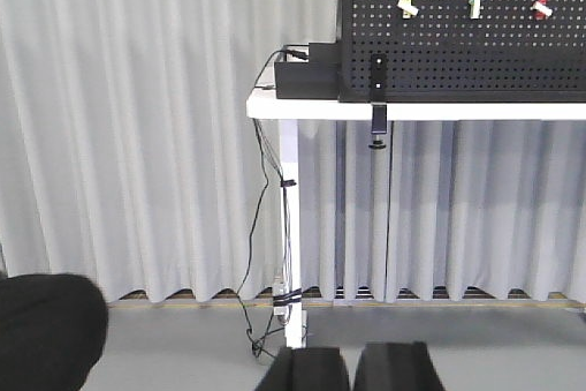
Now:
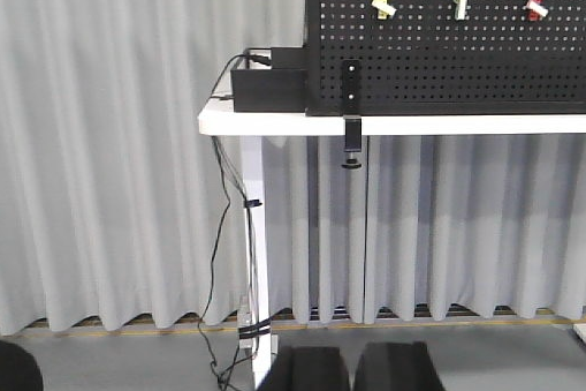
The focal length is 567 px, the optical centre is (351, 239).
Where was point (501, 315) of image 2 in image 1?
[515, 298]
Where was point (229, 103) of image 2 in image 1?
[271, 92]
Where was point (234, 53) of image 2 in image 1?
[274, 49]
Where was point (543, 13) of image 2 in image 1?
[548, 13]
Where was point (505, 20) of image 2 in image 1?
[515, 19]
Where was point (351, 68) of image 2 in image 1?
[379, 61]
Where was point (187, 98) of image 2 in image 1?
[228, 92]
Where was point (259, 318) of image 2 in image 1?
[292, 288]
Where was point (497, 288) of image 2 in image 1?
[512, 273]
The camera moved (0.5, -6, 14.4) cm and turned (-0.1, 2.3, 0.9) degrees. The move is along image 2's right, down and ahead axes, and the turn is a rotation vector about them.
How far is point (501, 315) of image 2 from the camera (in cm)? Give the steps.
Match in image 1: (515, 298)
Lens distortion: small
Corrected for the turn = (515, 298) rotated by (0.1, -2.3, -0.9) degrees = (491, 294)
Parallax in y = 294 − 315 = -21 px
Pixels from centre = 294 − 239 = 55 px
Depth = (focal length × move down − pixels from centre × move ahead) ÷ parallax = (567 × (-6) − 55 × 14.4) ÷ (-21) = (-3402 − 792) ÷ (-21) = -4194 ÷ (-21) = 199.7 cm
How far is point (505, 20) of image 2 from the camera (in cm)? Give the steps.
Match in image 1: (515, 19)
Lens distortion: small
Corrected for the turn = (515, 19) rotated by (0.1, -2.3, -0.9) degrees = (487, 18)
Parallax in x = 487 − 505 = -18 px
Pixels from centre = 487 − 351 = 136 px
Depth = (focal length × move right − pixels from centre × move ahead) ÷ parallax = (567 × 0.5 − 136 × 14.4) ÷ (-18) = (283.5 − 1958.4) ÷ (-18) = -1674.9 ÷ (-18) = 93.1 cm
